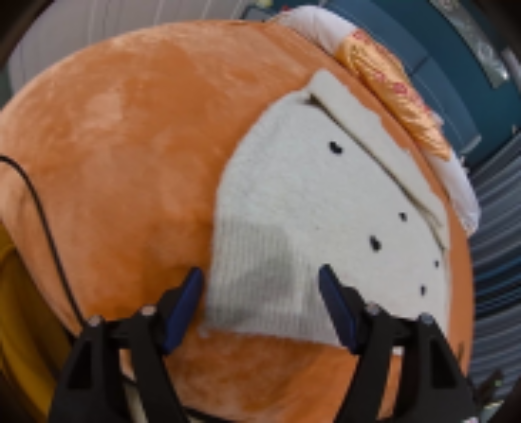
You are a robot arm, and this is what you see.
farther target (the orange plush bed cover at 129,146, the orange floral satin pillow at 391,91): the orange floral satin pillow
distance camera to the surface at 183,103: 16.0 centimeters
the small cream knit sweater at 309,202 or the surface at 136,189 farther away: the small cream knit sweater at 309,202
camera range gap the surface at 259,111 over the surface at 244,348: 10.0 centimeters
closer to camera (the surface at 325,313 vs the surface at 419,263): the surface at 325,313
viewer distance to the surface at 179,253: 11.2 centimeters
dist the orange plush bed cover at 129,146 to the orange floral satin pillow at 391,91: 99.2 centimeters
